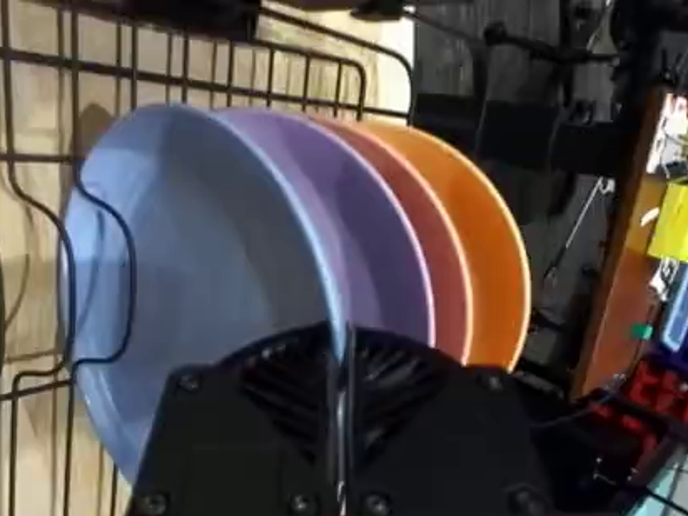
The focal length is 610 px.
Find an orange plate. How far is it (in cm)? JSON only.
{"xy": [490, 239], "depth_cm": 30.1}
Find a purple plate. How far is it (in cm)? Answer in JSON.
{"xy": [346, 194], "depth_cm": 23.0}
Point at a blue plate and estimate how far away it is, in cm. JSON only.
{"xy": [237, 252], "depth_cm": 22.6}
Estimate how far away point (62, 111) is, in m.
0.278
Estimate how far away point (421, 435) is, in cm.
14.3
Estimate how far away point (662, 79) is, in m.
1.868
